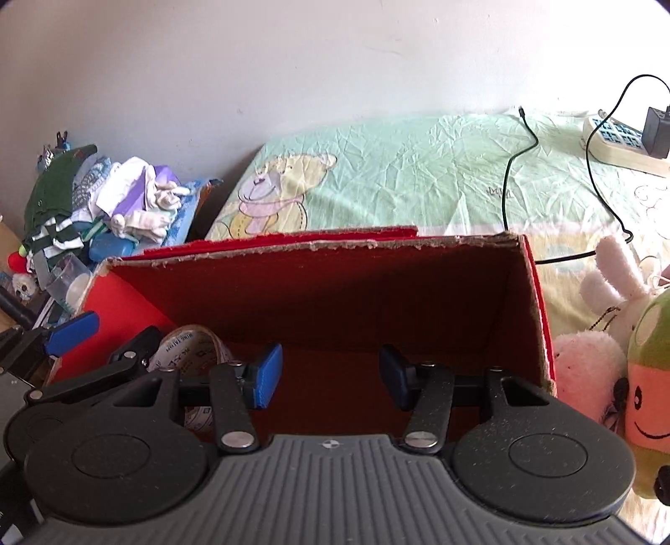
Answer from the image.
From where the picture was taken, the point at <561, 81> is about 13.7 inches away.
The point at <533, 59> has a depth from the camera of 13.3 inches.
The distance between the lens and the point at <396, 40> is 15.0 inches.
